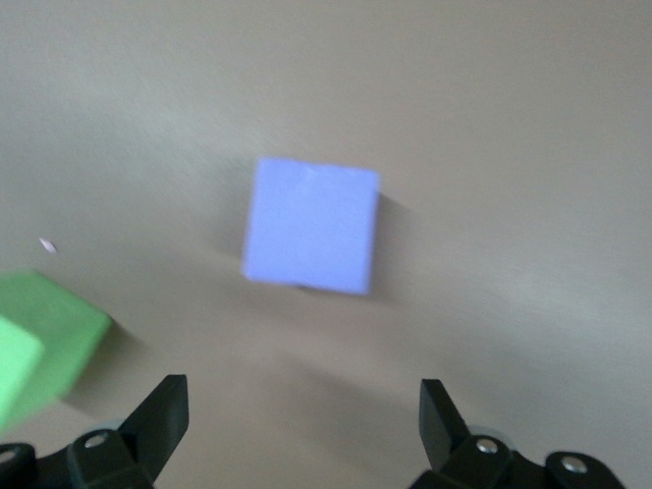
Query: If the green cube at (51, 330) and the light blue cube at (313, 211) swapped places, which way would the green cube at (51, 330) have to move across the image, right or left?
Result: Right
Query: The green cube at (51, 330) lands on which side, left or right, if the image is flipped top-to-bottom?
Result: Left
